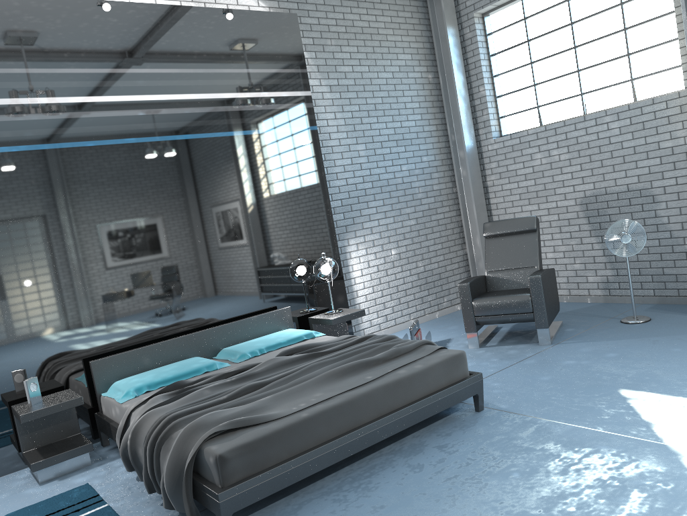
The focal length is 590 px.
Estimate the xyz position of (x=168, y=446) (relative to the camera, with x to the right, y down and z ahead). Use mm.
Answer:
(-954, 1023, 3235)

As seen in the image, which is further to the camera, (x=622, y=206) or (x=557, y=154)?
(x=557, y=154)

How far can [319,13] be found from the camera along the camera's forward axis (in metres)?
6.35

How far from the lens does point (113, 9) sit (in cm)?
493

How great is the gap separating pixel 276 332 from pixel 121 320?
132 centimetres

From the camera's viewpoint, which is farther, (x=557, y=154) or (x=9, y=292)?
(x=557, y=154)

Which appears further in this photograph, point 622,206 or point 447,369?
point 622,206

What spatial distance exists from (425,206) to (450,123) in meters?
1.09

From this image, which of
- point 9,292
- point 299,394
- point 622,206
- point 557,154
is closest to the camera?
point 299,394

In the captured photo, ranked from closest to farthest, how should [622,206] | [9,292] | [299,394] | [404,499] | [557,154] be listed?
1. [404,499]
2. [299,394]
3. [9,292]
4. [622,206]
5. [557,154]

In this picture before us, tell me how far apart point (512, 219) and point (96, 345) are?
4.00 meters

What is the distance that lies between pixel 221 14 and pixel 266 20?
1.56 ft

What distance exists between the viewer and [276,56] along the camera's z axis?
5.84 meters

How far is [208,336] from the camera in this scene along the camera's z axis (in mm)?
5147

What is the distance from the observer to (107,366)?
4638mm

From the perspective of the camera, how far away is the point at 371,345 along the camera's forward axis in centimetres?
423

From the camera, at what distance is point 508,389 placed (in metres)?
4.27

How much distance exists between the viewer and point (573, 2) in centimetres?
629

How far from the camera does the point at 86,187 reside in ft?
15.6

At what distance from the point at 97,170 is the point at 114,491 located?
97.8 inches

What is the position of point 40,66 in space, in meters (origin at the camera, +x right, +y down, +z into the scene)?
(-2.33, -1.47, 4.58)

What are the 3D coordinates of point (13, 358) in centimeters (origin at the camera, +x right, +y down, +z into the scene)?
(-244, 74, 438)

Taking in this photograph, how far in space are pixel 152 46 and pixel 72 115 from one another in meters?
0.95
